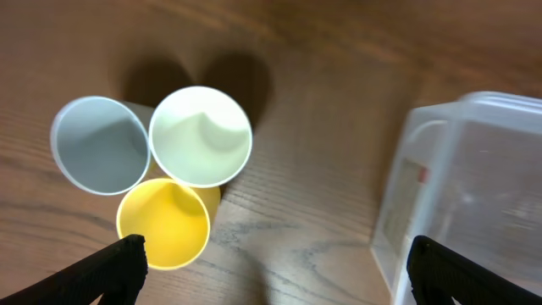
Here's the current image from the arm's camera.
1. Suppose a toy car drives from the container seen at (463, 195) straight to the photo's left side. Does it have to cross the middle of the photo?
yes
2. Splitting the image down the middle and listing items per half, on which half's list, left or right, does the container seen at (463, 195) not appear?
left
